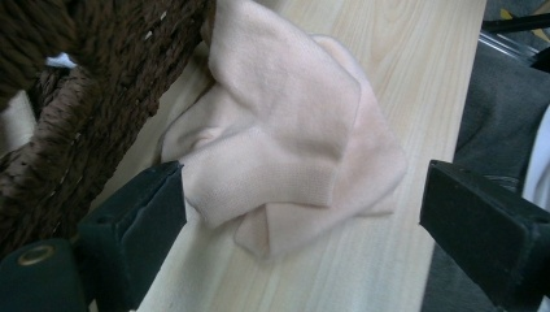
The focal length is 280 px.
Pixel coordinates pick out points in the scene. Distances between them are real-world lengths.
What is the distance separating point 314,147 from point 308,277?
6.7 centimetres

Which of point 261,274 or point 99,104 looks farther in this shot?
point 261,274

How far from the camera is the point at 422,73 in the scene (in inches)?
7.67

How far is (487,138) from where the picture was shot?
0.281 metres

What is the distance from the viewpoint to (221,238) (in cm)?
14.1

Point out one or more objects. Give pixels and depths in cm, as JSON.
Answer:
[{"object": "peach cloth", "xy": [286, 150], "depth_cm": 13.7}]

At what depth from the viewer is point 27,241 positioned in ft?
0.306

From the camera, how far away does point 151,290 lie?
5.06 inches

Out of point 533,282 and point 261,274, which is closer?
point 533,282

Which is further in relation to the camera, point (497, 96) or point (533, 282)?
point (497, 96)

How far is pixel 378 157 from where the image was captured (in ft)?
0.502

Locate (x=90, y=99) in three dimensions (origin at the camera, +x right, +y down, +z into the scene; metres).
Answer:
(-0.059, -0.018, 0.090)

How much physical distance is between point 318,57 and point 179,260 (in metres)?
0.117

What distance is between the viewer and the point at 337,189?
143 mm

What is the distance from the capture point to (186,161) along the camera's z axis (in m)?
0.131

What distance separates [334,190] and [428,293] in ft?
0.509

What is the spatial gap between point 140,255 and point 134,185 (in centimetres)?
2.0

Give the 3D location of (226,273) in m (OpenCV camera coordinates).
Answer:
(-0.024, 0.057, 0.137)
